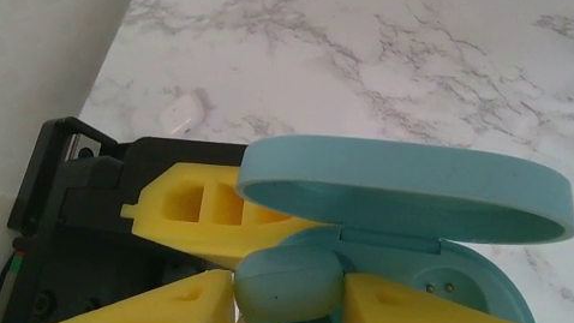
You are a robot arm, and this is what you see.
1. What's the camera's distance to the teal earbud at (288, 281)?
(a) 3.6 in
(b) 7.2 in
a
